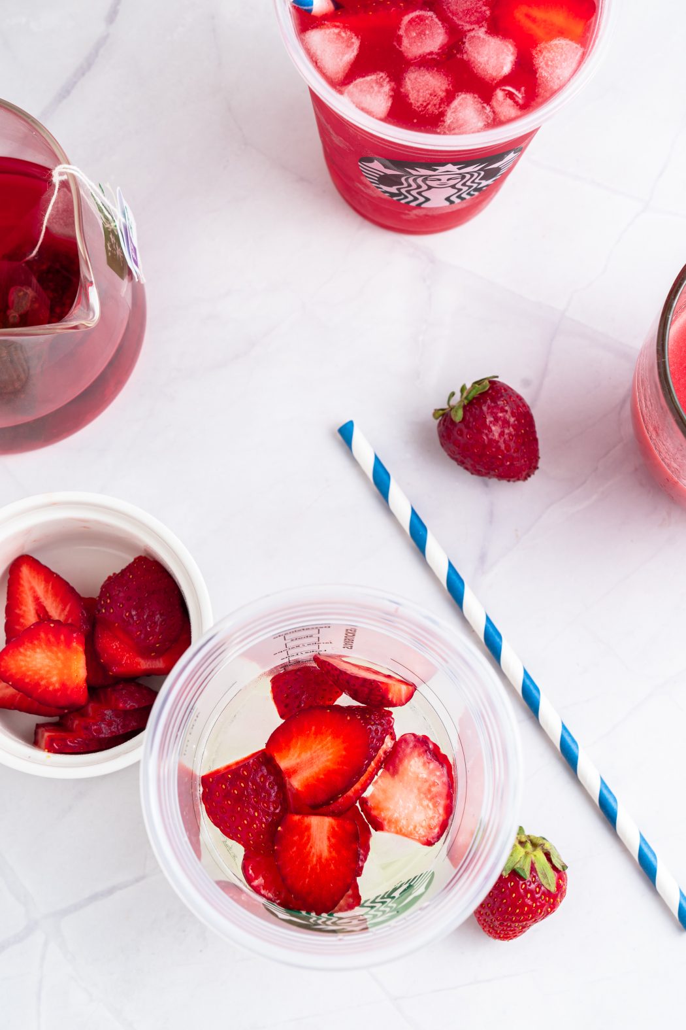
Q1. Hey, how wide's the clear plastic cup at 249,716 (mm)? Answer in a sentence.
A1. Measured across, the clear plastic cup at 249,716 comes to 101 millimetres.

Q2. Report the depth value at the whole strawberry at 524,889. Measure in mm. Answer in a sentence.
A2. The camera's distance to the whole strawberry at 524,889 comes out to 395 millimetres.

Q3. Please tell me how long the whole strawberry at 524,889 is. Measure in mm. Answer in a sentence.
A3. The estimate for the length of the whole strawberry at 524,889 is 32 millimetres.

